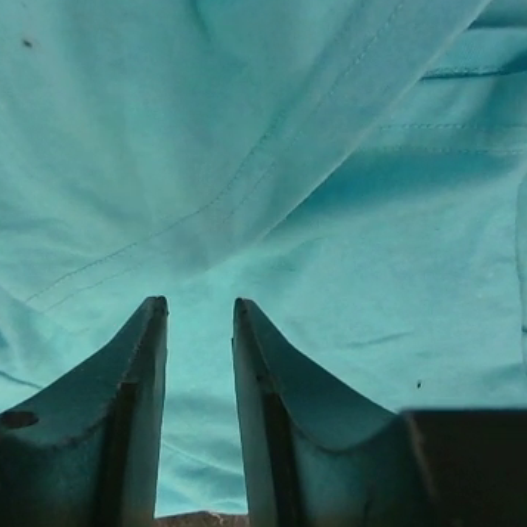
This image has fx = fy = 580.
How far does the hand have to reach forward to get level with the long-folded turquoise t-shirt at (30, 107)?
About 3.9 cm.

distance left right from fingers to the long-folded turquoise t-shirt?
My estimate is 4.3 cm left.

